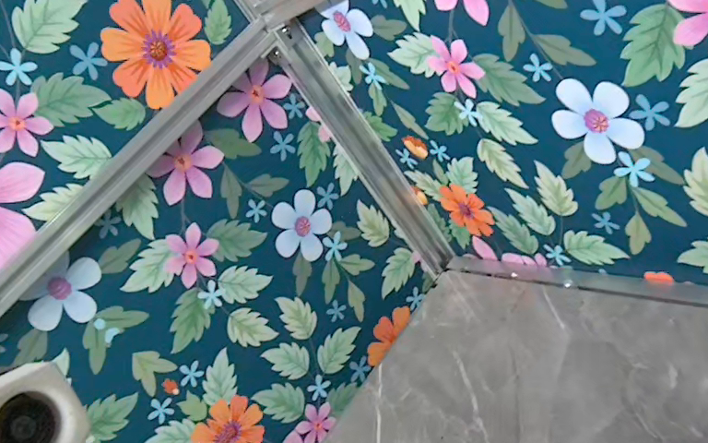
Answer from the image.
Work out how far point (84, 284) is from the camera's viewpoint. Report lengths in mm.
Approx. 700 mm.
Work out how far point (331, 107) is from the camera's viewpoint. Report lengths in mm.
Approx. 835 mm.
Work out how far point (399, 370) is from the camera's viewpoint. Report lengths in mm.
Approx. 785 mm.
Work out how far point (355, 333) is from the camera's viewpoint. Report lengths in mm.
Approx. 893 mm.
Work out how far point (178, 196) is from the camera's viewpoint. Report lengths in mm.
Approx. 755 mm.
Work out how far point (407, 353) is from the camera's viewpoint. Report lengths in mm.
Approx. 797 mm.
